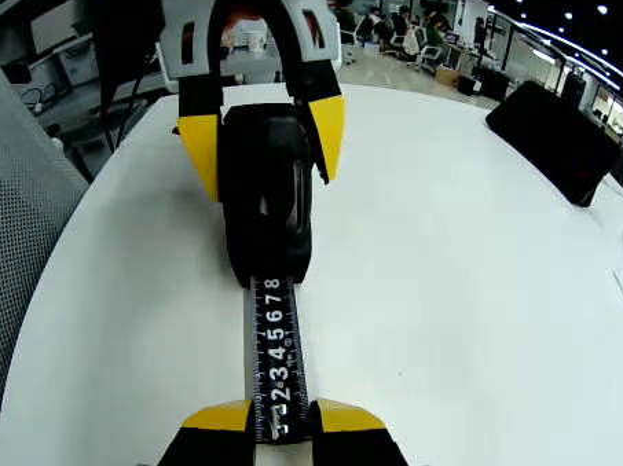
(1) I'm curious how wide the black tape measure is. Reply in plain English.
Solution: That'd be about 0.023 metres.
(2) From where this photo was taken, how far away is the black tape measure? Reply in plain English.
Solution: Estimated at 0.118 metres.
